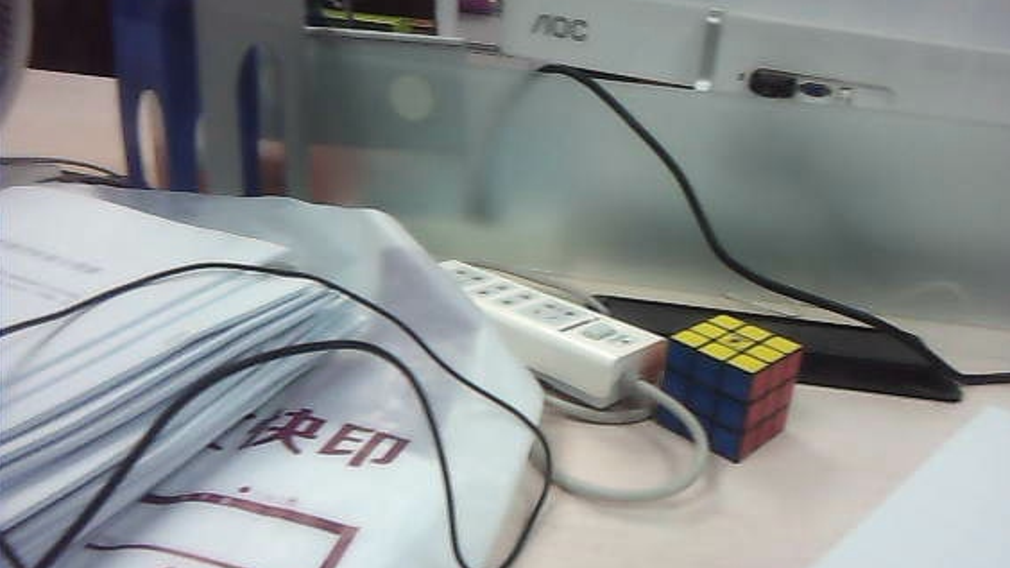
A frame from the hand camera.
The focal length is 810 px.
I'm about to grab the coloured puzzle cube at [736, 384]. How wide is it? No need to be exact. About 75 mm
depth of the coloured puzzle cube at [736, 384]
No need to be exact. About 441 mm
Looking at this photo, what's the depth of the white power strip at [545, 325]? No need to be exact. About 495 mm
